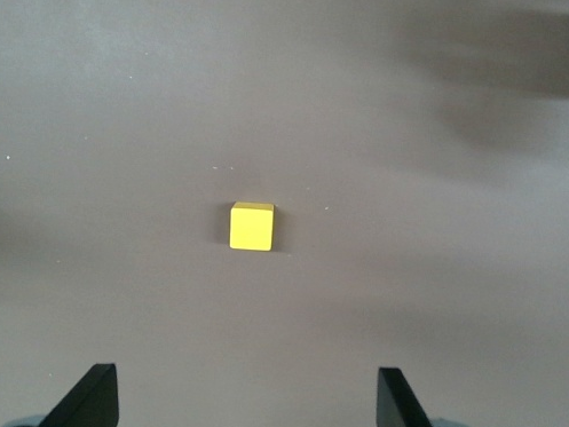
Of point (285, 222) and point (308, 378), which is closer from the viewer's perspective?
point (285, 222)

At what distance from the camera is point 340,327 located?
603 mm

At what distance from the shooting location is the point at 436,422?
0.629 metres

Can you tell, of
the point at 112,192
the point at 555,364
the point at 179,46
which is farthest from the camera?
the point at 555,364

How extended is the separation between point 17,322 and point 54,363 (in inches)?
3.02

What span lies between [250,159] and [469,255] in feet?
1.029

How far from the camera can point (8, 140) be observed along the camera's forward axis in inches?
21.91

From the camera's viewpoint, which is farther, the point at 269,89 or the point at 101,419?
the point at 269,89

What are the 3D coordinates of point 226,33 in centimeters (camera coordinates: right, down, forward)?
(-7.0, -21.6, 53.1)

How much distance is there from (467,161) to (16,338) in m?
0.653

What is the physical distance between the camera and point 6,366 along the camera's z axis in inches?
24.32

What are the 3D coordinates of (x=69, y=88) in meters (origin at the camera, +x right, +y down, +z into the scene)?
(-0.266, -0.155, 0.544)

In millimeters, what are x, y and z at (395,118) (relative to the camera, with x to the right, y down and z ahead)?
(137, -118, 549)

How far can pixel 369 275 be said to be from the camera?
0.588m

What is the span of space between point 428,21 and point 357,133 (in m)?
0.154

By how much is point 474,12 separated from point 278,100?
0.833 ft

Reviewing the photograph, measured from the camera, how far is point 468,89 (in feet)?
1.777

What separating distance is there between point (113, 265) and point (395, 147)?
1.307 ft

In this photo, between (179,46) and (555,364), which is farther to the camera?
(555,364)

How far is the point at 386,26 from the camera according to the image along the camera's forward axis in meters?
0.529

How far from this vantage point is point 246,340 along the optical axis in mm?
608

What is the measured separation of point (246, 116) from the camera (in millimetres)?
550

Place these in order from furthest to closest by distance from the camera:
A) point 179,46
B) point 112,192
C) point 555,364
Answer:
point 555,364, point 112,192, point 179,46
